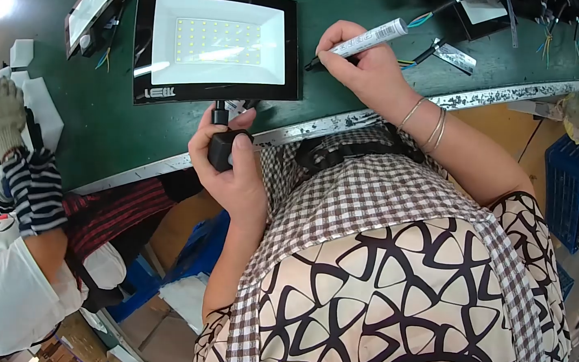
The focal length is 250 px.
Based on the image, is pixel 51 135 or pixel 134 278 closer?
pixel 51 135

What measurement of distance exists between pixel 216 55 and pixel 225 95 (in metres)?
0.04

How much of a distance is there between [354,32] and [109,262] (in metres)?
0.61

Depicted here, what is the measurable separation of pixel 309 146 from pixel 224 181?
169mm

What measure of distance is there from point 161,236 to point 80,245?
1.10 metres

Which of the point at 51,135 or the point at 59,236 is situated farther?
the point at 51,135

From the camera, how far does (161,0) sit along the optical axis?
16.9cm

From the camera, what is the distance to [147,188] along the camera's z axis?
1.994 feet

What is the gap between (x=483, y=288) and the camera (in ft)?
0.39

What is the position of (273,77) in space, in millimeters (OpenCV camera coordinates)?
(-17, -117, 265)

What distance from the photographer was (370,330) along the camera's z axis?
14.2 cm

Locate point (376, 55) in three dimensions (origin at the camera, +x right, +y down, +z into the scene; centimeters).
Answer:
(8.5, -11.7, 20.6)

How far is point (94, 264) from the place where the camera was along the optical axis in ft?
1.28

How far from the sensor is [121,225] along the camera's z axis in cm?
48.0

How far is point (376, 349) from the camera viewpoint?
0.13 metres

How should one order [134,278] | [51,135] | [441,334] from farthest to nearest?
1. [134,278]
2. [51,135]
3. [441,334]

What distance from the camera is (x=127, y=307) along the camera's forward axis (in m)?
1.18

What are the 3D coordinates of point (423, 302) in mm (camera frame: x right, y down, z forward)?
(95, 85, 141)

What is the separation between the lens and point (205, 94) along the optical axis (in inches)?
9.10

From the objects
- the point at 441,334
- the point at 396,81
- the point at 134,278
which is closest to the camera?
the point at 441,334

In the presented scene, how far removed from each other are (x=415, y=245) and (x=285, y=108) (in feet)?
0.77

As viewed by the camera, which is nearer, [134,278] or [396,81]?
[396,81]

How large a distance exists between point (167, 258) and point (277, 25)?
1.54 meters
